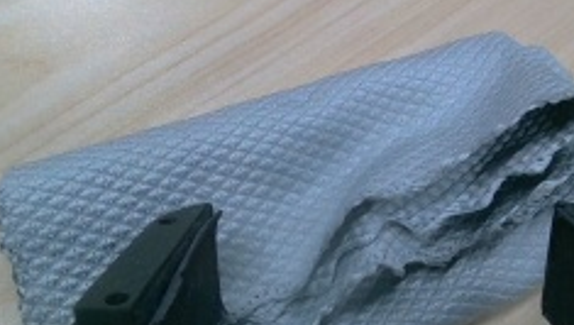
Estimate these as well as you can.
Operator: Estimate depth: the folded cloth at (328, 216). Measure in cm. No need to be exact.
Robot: About 11 cm.
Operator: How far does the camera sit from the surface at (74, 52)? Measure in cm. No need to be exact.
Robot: Its depth is about 15 cm.
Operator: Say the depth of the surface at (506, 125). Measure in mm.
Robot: Close to 110 mm.
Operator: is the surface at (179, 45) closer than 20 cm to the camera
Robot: yes
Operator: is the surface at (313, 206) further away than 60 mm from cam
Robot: yes
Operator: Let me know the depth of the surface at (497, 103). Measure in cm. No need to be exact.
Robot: Roughly 12 cm from the viewpoint.
